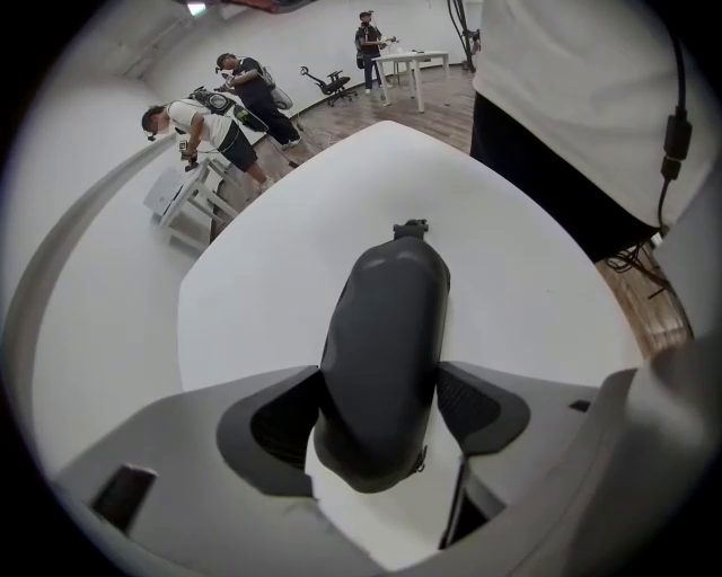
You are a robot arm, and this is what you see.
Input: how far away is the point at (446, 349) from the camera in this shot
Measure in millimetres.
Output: That's 193 millimetres.
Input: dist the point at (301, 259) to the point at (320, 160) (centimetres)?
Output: roughly 27.7 centimetres
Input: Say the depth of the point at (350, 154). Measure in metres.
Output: About 0.337 metres.
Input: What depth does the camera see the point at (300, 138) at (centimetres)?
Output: 208.6 centimetres, roughly.
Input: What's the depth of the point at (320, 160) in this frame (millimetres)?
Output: Approximately 354 millimetres.
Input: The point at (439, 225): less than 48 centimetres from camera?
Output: yep
